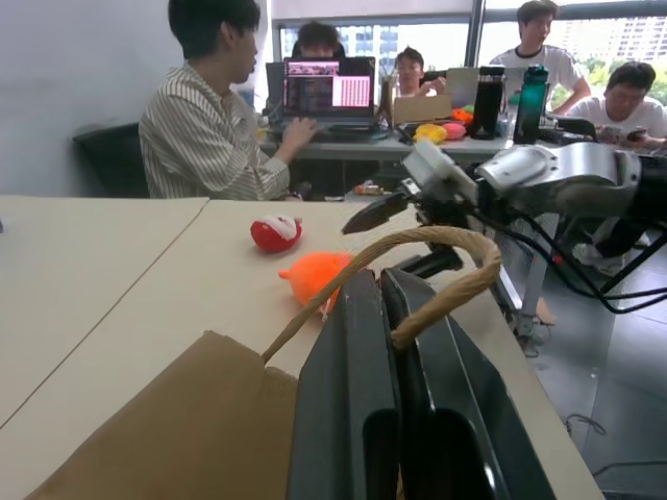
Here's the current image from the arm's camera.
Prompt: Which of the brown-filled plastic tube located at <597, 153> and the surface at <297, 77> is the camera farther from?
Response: brown-filled plastic tube not visible

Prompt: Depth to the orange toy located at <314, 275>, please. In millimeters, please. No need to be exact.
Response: 433

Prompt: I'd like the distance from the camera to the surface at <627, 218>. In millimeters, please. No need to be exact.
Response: 366

